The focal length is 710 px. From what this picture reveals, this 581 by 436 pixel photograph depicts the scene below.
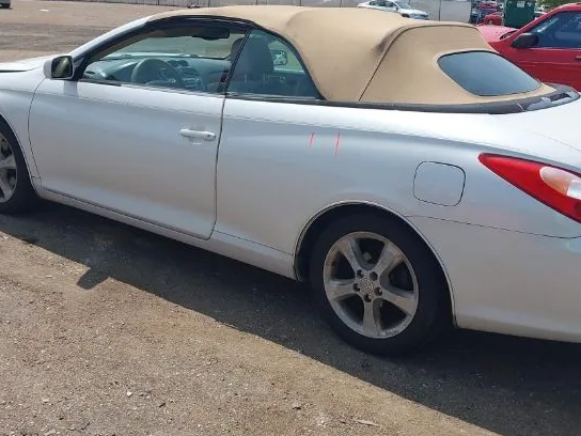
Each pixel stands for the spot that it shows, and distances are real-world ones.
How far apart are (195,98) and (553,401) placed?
7.83 feet

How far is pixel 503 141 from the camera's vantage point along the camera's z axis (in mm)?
2993

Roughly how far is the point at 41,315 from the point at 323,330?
1.47 meters

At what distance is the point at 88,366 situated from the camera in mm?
3379

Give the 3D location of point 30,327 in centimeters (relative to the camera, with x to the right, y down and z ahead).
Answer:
(-130, 55, 370)

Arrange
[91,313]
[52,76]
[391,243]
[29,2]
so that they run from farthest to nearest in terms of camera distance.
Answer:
[29,2], [52,76], [91,313], [391,243]

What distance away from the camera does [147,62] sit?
4444 mm

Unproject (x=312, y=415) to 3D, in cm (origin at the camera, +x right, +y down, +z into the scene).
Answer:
(9, 83, 306)

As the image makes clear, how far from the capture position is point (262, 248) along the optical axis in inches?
148

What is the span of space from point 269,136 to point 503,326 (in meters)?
1.45

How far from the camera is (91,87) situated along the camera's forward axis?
4.46m

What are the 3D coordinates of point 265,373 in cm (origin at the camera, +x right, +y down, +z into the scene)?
(-11, 72, 336)

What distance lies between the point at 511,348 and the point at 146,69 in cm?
266

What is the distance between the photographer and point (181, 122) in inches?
156

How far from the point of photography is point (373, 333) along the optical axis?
3468 millimetres

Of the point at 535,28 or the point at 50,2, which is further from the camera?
the point at 50,2

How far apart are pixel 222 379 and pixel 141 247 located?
169cm

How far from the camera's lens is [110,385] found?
3.24 metres

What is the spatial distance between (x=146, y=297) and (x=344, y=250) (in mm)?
1262

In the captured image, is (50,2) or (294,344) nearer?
(294,344)

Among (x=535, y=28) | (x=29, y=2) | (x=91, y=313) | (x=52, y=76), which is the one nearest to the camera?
(x=91, y=313)

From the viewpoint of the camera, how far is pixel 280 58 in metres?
3.80

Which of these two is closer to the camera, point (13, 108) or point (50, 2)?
point (13, 108)
